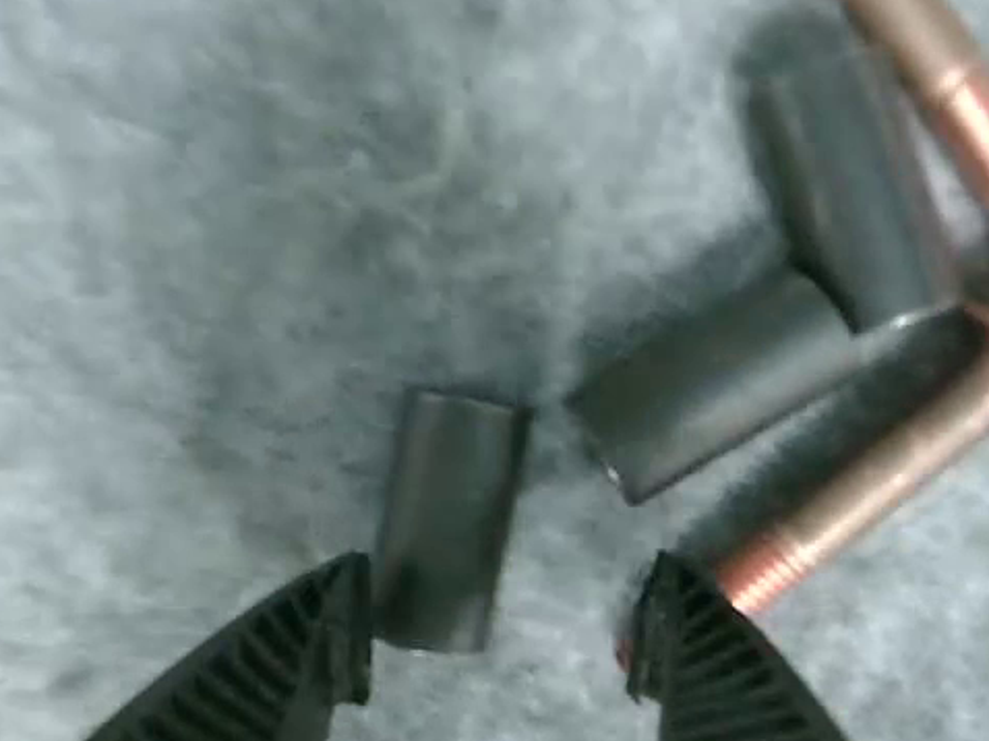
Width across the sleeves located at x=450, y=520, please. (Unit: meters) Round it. Probably around 0.02m.
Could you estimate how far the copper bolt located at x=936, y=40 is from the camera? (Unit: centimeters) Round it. Somewhere near 12cm.
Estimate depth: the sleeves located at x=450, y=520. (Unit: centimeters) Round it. Roughly 12cm.
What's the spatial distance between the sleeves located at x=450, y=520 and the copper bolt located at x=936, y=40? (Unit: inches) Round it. Approximately 3in.
